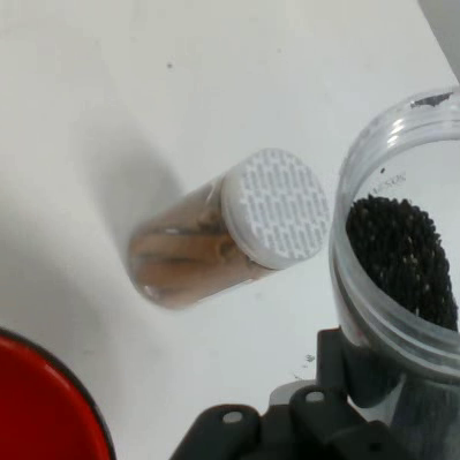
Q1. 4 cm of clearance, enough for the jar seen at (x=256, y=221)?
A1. no

